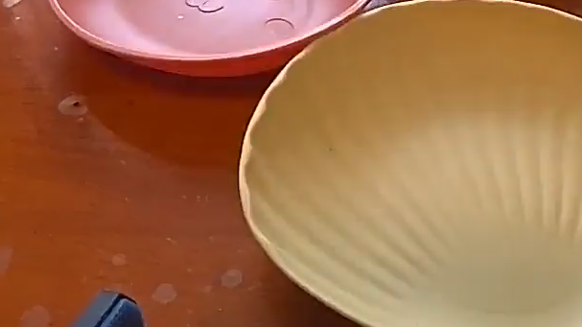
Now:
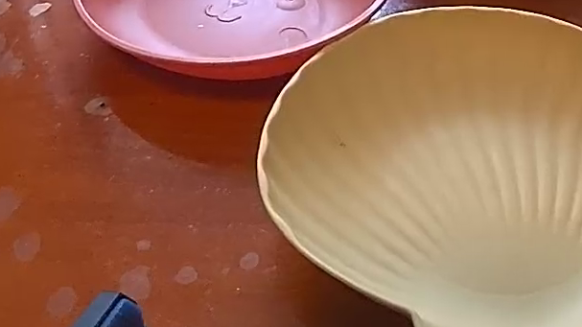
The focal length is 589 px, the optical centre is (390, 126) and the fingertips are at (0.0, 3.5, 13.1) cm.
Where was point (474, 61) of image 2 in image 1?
[475, 57]
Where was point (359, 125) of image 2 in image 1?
[351, 127]
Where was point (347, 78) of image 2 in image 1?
[339, 75]
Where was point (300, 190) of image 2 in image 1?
[286, 201]
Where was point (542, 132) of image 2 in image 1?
[547, 136]
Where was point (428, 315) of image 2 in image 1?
out of view
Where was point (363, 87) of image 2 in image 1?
[356, 86]
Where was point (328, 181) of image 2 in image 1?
[317, 191]
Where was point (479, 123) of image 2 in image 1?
[481, 125]
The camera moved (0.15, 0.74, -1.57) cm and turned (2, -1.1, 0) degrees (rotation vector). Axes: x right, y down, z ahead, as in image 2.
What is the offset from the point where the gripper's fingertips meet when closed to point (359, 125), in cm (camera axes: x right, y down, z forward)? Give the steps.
In image 1: (351, 127)
Lens distortion: small
With the camera's turn undone = (351, 127) rotated by (-2, 1.1, 0) degrees = (362, 148)
Shift in y = 148 - 125 = 23 px
Pixels from centre = 148 - 126 = 22 px
Depth = (focal length * move down - pixels from centre * move ahead) / shift = (589 * 0.74 - 22 * (-1.57)) / 23 = (435.86 - (-34.54)) / 23 = 470.4 / 23 = 20.5 cm
Right of the camera = (x - centre x) * depth / focal length = (359 - 390) * 20.5 / 589 = -1.1 cm
Down from the camera = (y - centre y) * depth / focal length = (125 - 126) * 20.5 / 589 = 0.0 cm
From the fingertips = (right, down, depth) - fingertips = (-1.1, 0.0, 20.5) - (0.0, 3.5, 13.1) = (-1.1, -3.5, 7.4) cm
Between the fingers? no
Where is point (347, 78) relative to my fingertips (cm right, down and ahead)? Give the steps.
In image 1: (339, 75)
Lens distortion: small
With the camera's turn undone = (339, 75) rotated by (-2, 1.1, 0) degrees = (350, 96)
Shift in y = 96 - 78 = 18 px
Pixels from centre = 96 - 126 = -30 px
Depth = (focal length * move down - pixels from centre * move ahead) / shift = (589 * 0.74 - (-30) * (-1.57)) / 18 = (435.86 - 47.1) / 18 = 388.76 / 18 = 21.6 cm
Right of the camera = (x - centre x) * depth / focal length = (347 - 390) * 21.6 / 589 = -1.6 cm
Down from the camera = (y - centre y) * depth / focal length = (78 - 126) * 21.6 / 589 = -1.8 cm
From the fingertips = (right, down, depth) - fingertips = (-1.6, -1.8, 21.6) - (0.0, 3.5, 13.1) = (-1.6, -5.3, 8.5) cm
Between the fingers? no
